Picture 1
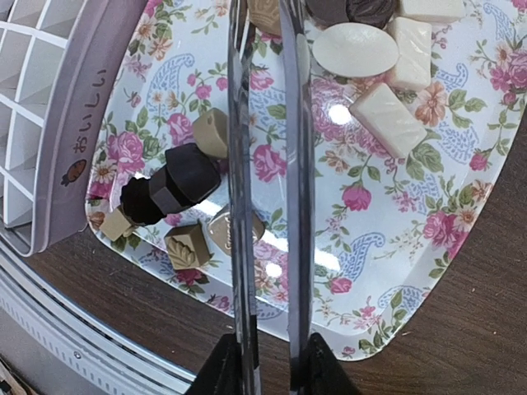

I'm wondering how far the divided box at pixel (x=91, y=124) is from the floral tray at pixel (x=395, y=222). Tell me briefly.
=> Close to 7.3 in.
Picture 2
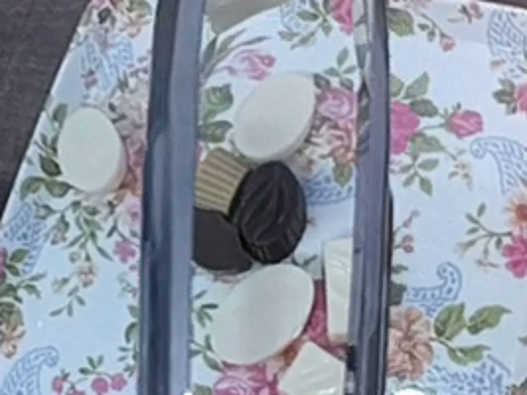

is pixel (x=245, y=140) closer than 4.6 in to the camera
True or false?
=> False
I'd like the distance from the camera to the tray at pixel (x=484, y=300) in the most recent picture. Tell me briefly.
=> Somewhere near 8.8 in.
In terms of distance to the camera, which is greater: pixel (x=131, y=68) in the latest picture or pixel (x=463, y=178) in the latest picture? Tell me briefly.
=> Looks like pixel (x=131, y=68) in the latest picture.
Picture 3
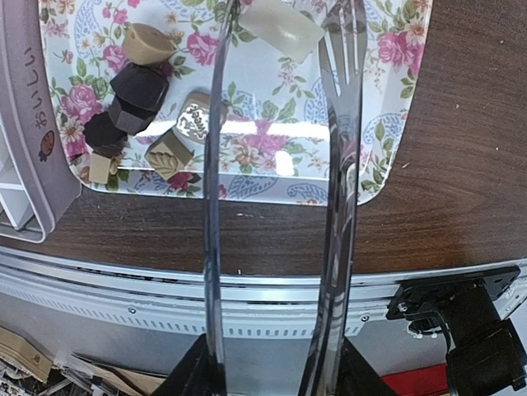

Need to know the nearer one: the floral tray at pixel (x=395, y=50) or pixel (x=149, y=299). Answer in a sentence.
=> That would be the floral tray at pixel (x=395, y=50).
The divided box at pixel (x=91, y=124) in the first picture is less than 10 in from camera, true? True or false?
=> True
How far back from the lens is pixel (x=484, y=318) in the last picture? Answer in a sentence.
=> It's about 8.5 in away.
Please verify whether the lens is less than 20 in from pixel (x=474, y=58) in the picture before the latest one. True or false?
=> True
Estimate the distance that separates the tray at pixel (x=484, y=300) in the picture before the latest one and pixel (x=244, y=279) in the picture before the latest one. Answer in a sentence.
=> They're about 3.4 in apart.
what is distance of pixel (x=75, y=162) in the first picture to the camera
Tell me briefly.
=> Looks like 5.6 in.
